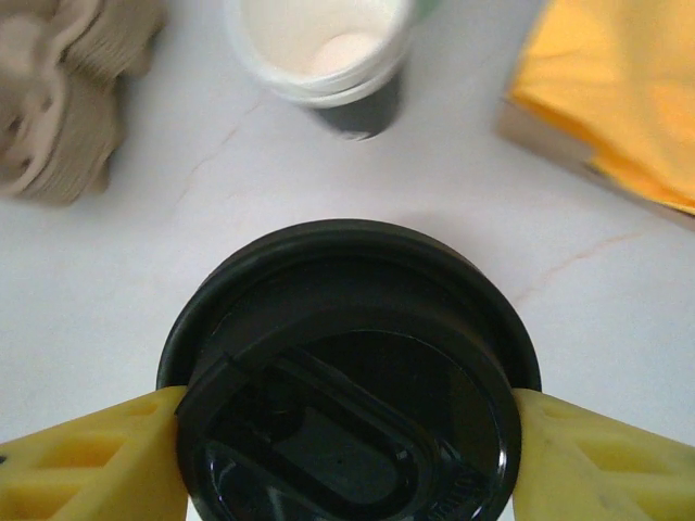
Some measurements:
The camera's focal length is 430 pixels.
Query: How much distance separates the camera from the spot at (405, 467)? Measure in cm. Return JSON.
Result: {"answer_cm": 8.3}
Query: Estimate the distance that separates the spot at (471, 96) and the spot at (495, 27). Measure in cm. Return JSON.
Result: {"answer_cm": 5.4}
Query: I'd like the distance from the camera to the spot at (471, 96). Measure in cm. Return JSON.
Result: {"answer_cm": 31.1}
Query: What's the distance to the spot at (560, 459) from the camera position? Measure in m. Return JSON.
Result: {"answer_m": 0.069}
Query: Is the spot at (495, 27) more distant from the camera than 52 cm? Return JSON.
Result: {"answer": false}
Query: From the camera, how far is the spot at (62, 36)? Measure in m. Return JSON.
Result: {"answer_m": 0.290}
